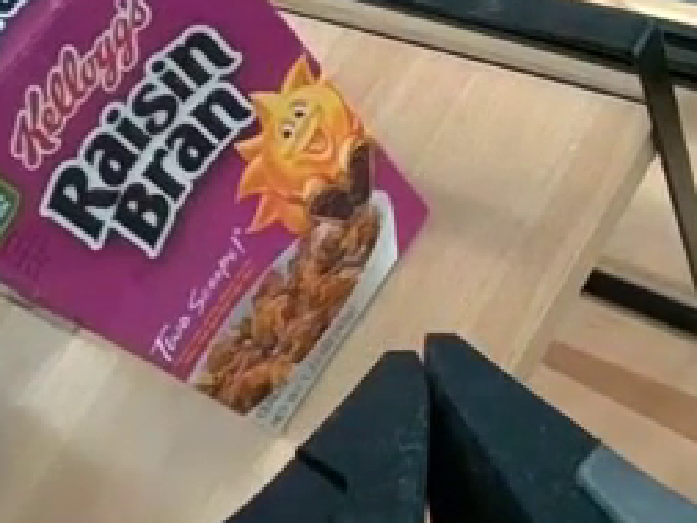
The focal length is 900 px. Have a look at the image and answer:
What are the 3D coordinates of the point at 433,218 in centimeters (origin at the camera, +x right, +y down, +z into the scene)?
(2.3, -1.2, 24.2)

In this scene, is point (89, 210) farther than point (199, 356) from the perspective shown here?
No

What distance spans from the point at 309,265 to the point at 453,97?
7.8 cm

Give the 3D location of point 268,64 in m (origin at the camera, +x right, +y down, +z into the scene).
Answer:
(-0.016, -0.040, 0.180)

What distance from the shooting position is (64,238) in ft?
0.533

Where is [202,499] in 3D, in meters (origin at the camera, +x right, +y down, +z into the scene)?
(-0.038, 0.062, 0.234)

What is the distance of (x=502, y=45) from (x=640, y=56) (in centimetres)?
6.1

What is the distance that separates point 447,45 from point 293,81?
10.0 centimetres

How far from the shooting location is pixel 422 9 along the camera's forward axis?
24.1 centimetres

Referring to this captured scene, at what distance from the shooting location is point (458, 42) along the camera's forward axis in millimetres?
270

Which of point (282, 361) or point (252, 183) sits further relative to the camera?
point (282, 361)

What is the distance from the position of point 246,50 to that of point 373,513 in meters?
0.127

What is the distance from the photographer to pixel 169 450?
0.805ft

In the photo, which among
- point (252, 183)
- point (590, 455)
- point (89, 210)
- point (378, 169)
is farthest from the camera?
point (378, 169)

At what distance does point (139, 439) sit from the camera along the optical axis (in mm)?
251

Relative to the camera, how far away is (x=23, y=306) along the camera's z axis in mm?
287

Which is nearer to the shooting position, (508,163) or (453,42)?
(508,163)

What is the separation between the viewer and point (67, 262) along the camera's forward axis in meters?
0.165

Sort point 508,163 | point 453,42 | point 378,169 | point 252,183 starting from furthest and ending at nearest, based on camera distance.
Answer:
point 453,42 > point 508,163 > point 378,169 > point 252,183

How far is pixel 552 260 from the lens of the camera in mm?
222

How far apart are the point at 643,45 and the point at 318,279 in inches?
3.66

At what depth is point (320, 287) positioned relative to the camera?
21.8cm

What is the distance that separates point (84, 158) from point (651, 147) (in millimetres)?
147
